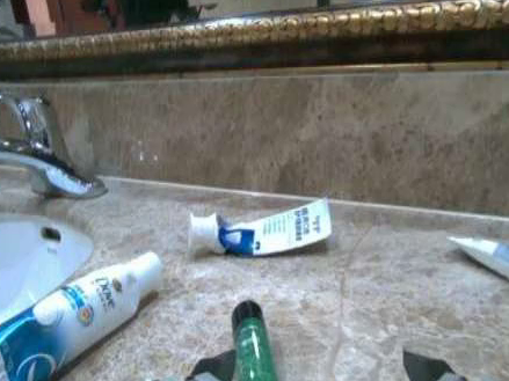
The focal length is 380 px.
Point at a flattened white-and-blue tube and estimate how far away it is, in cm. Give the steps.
Pixel: (264, 232)
Edge pixels: (188, 240), (330, 223)
Size in pixels = sqrt((330 - 188)^2 + (240 - 223)^2) = 143 px
True size: about 15.1 cm
Depth = focal length * true size / size in pixels = 380 * 15.1 / 143 = 40.1 cm
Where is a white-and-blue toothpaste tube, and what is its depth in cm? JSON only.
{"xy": [64, 319], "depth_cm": 26.5}
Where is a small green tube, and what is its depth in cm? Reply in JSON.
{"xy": [254, 352], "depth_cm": 24.2}
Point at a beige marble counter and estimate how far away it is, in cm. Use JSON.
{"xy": [472, 337], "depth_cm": 27.8}
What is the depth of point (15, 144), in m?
0.542
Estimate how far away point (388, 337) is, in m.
0.283
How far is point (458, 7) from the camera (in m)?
0.386
